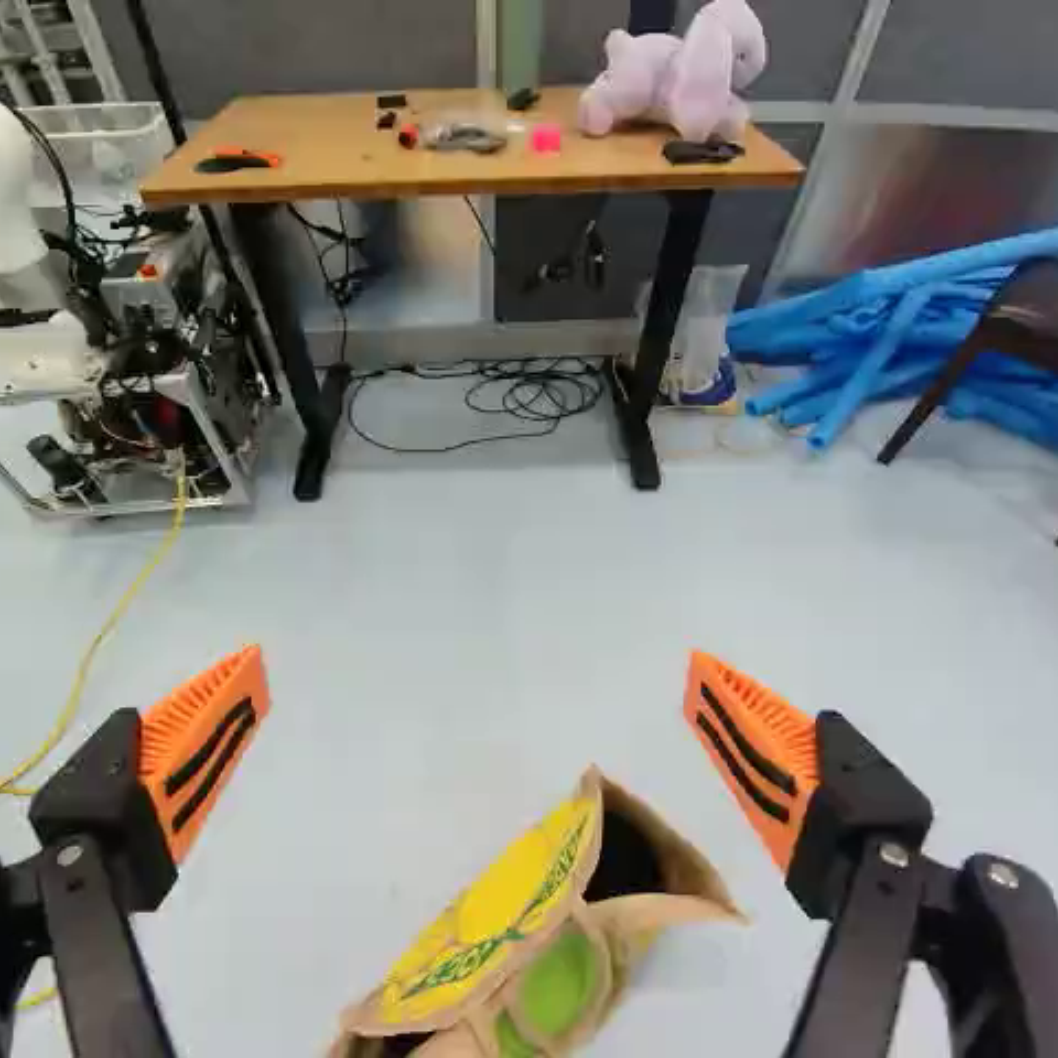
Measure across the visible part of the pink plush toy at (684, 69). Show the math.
True size ≈ 26.0 cm
Edge pixels: (608, 64), (760, 74)
Apparent size = sqrt((760 - 608)^2 + (74 - 64)^2) = 152 px
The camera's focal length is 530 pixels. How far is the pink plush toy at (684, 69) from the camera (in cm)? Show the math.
Depth = focal length * true size / apparent size = 530 * 26.0 / 152 = 90.7 cm
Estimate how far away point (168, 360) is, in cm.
104.3
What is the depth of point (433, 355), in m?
1.63
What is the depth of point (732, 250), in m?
1.51
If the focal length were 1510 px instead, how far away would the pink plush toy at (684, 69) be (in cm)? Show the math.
Depth = focal length * true size / apparent size = 1510 * 26.0 / 152 = 258.3 cm
